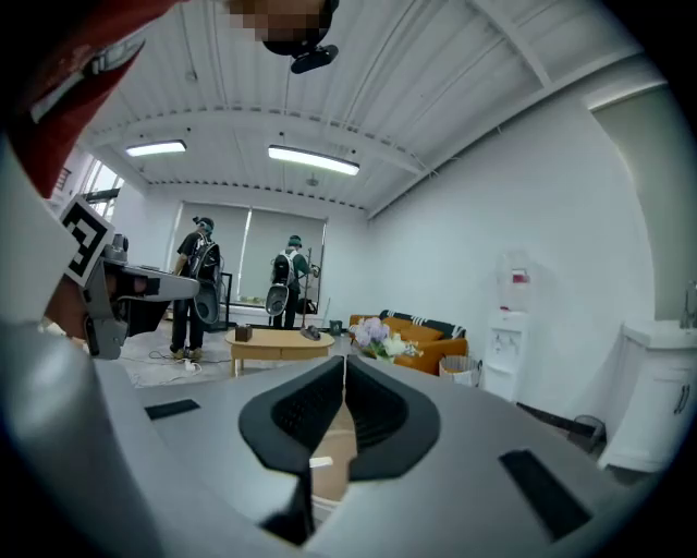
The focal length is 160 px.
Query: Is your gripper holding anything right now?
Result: No, your gripper's jaws don't appear to be holding anything.
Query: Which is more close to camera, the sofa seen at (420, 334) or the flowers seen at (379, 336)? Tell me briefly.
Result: Going with the flowers.
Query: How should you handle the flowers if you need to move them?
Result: Gently, without crushing the petals
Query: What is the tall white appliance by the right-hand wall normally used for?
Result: It is a water dispenser, used for serving drinking water.
